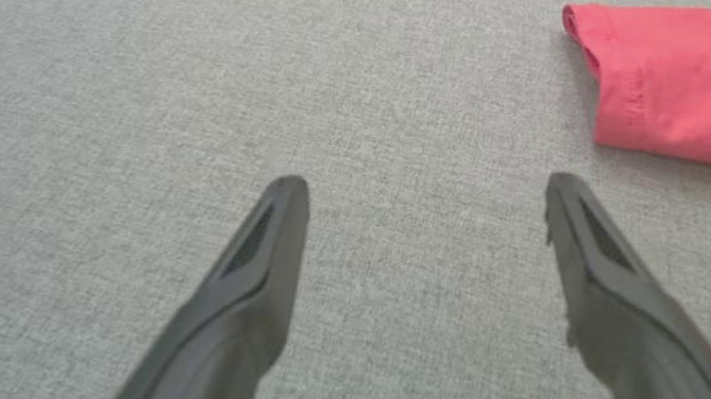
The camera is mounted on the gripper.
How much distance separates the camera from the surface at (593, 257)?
8.2cm from the camera.
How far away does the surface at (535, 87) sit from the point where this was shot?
Estimated at 24.6cm.
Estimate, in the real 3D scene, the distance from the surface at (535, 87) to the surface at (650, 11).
They're about 7.1cm apart.
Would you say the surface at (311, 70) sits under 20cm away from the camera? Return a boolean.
False
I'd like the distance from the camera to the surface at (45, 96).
Somewhere near 23.5cm.
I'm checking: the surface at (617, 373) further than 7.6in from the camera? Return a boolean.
False
